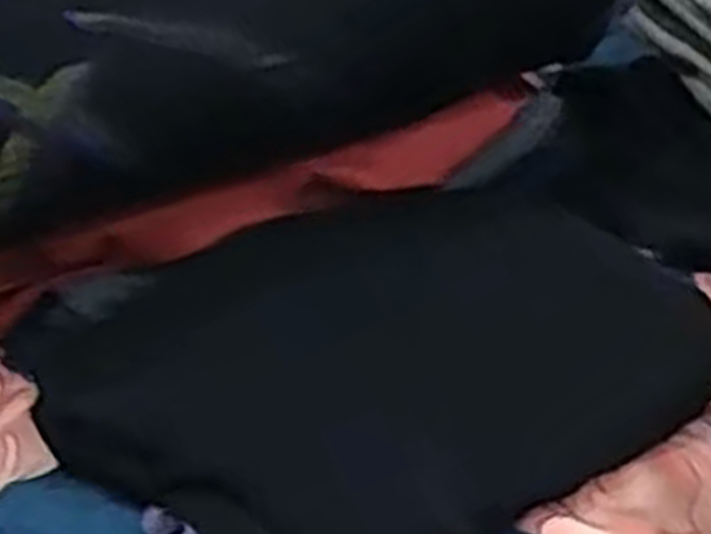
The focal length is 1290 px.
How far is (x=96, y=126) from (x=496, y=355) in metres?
0.23

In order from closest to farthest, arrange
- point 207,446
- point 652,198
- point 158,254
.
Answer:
point 207,446
point 158,254
point 652,198

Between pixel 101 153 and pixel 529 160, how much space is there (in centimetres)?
28.8

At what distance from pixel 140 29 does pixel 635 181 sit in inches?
13.26

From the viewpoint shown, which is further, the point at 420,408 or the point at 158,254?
the point at 158,254

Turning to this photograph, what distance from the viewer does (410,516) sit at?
63.9cm

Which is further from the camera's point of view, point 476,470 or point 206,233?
point 206,233

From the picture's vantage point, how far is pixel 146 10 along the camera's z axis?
2.232 ft

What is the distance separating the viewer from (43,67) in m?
0.70

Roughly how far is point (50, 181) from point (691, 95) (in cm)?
40.1

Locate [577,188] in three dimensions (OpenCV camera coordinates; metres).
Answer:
(0.143, -0.050, 0.825)

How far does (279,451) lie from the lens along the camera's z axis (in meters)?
0.64

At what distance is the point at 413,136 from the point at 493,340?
161 mm

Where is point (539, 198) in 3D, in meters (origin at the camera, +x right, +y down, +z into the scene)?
(0.116, -0.043, 0.812)

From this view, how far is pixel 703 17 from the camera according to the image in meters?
0.76

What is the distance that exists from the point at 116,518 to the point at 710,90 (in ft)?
1.46

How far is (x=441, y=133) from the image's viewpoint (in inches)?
31.08

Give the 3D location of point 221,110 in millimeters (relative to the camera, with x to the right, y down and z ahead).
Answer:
(-71, -82, 703)

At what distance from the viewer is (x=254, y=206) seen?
727 millimetres

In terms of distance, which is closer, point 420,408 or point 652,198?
point 420,408

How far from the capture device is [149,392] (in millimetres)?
645

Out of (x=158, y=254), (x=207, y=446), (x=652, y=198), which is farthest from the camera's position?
(x=652, y=198)

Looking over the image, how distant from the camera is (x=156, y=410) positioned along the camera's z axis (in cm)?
63.6
